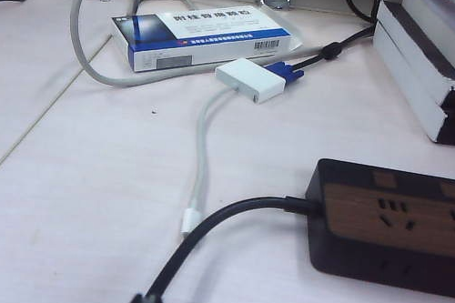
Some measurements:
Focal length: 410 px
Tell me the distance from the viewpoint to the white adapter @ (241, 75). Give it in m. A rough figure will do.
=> 0.41
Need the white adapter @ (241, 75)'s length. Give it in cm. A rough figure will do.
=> 6
